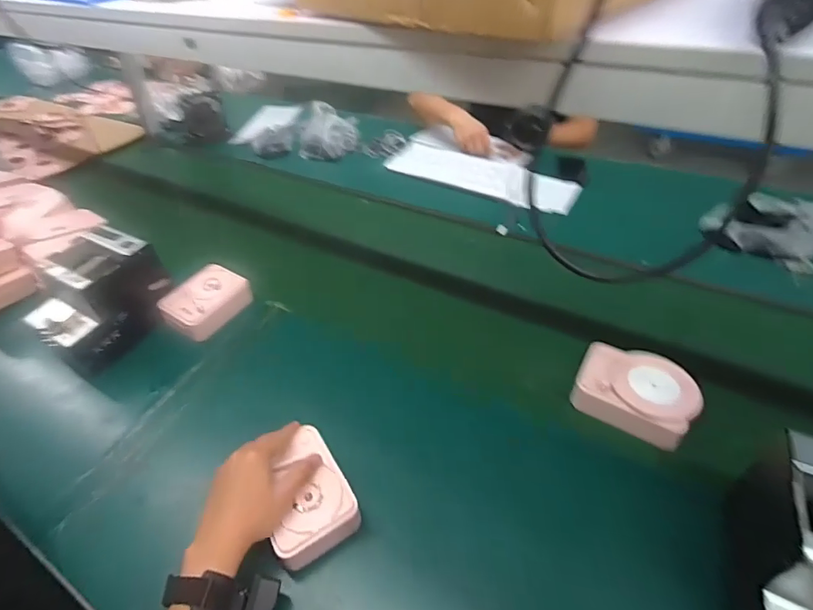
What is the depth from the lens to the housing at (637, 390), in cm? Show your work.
Edge pixels: (580, 363), (698, 417)
Actual size across the view ~ 17.2 cm
Apparent size = sqrt((698 - 580)**2 + (417 - 363)**2) = 130 px
Focal length ~ 460 px
Distance from the camera = focal length * actual size / apparent size = 460 * 17.2 / 130 = 60.9 cm
